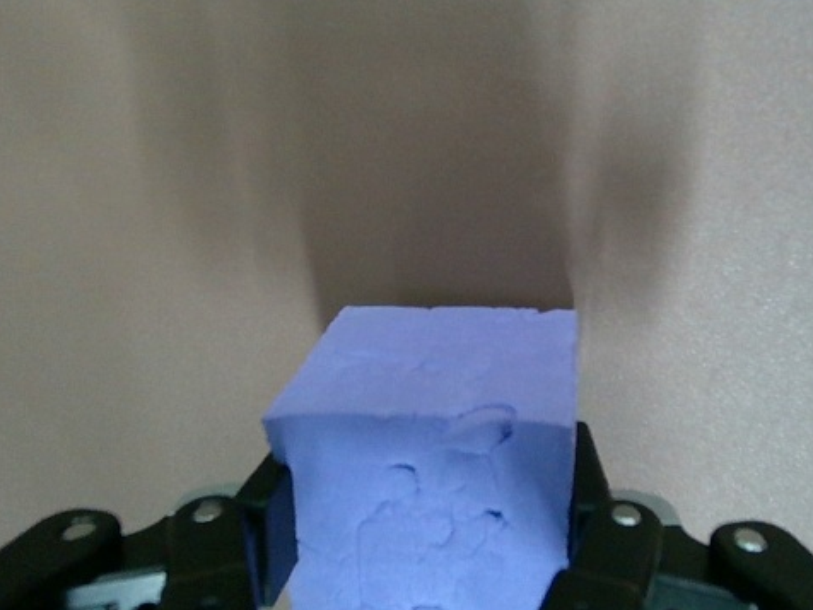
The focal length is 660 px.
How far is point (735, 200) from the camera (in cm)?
16.1
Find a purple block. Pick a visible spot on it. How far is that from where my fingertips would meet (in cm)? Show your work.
Where the fingertips would meet: at (440, 474), depth ≈ 16.4 cm
Purple block: at (421, 429), depth ≈ 12.3 cm
Ahead = object depth − fingertip depth = 12.3 − 16.4 = -4.1 cm
Right of the fingertips ≈ -0.1 cm
Down from the fingertips ≈ -2.4 cm
Straight-line distance = √(ahead² + right² + down²) = √((-4.1)² + (-0.1)² + (-2.4)²) = 4.8 cm
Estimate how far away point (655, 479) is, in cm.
18.5
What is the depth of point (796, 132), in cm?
15.4
